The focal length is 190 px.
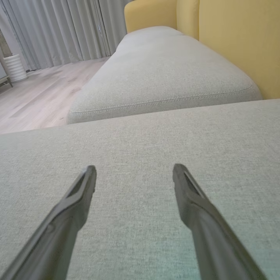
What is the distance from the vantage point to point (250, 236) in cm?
13.8

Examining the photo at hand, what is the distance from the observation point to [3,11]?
10.314 feet

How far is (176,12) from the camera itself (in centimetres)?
228.2

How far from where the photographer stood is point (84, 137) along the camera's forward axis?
0.31 metres

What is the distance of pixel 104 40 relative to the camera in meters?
3.37

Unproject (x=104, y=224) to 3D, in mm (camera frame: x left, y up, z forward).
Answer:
(31, -74, 161)

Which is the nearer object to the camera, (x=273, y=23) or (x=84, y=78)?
(x=273, y=23)

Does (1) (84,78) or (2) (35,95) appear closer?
(2) (35,95)

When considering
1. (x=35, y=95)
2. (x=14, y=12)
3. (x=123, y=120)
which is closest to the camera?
(x=123, y=120)

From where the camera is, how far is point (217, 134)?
0.26 metres

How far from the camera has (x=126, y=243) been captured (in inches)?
5.69

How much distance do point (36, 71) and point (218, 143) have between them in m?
4.02

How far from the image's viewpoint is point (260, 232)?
0.14 meters

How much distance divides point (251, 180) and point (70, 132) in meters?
0.28

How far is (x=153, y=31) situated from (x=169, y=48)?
1015 millimetres

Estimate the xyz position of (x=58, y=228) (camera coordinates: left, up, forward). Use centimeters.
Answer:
(2.9, -3.2, 6.5)

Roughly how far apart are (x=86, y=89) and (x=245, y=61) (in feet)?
1.76

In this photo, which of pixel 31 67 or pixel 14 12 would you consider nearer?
pixel 14 12

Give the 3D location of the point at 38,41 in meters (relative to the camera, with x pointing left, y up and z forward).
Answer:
(1.787, 1.732, 3.393)

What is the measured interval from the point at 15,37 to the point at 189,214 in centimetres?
434.3

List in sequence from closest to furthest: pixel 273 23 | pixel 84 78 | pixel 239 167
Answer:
pixel 239 167, pixel 273 23, pixel 84 78

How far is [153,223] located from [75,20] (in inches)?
150.45

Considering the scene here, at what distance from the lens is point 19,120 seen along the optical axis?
152.9cm
